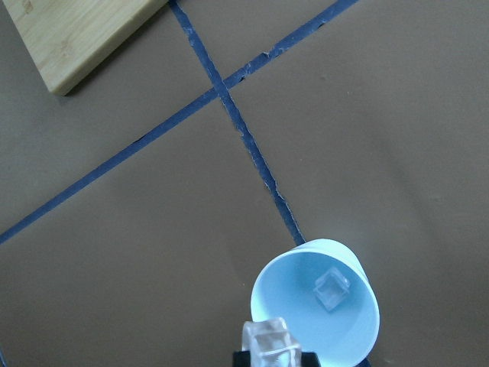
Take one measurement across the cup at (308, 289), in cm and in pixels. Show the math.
True size: about 7.2 cm
Opposite edges: (269, 263), (377, 335)
Size in pixels = sqrt((377 - 269)^2 + (335 - 263)^2) = 130 px
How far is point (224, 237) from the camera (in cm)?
32.1
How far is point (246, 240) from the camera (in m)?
0.31
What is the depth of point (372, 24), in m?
0.27
